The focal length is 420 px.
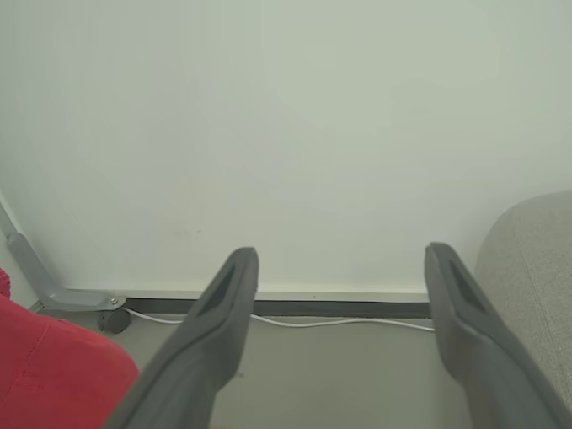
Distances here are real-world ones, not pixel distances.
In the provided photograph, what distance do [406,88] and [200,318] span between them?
0.615m

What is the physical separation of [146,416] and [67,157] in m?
0.919

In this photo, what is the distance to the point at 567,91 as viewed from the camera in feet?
1.837

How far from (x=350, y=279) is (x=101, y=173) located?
0.544m

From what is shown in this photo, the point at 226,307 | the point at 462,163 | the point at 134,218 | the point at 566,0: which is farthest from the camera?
the point at 134,218

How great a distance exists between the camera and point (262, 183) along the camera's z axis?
2.580 ft

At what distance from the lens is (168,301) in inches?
39.72

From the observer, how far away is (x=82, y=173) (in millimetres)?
888

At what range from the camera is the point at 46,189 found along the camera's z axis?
0.936 m

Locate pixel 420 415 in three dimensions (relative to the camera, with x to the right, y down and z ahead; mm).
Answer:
(217, 326, 646)

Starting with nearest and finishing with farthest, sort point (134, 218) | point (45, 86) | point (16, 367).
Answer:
point (16, 367), point (45, 86), point (134, 218)

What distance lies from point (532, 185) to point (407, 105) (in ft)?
0.817

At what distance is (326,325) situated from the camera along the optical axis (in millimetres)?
882

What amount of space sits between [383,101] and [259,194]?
11.51 inches

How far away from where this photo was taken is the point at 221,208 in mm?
841

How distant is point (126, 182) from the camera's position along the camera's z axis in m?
0.870

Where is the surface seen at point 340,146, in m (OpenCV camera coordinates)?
(0.093, -0.118, 0.706)

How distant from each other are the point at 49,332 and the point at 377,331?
0.670m

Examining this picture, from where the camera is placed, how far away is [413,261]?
30.91 inches

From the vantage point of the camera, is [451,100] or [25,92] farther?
[25,92]

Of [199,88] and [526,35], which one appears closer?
[526,35]

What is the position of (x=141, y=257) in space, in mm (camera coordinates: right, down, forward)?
(-322, 96, 972)

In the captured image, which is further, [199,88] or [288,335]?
[288,335]
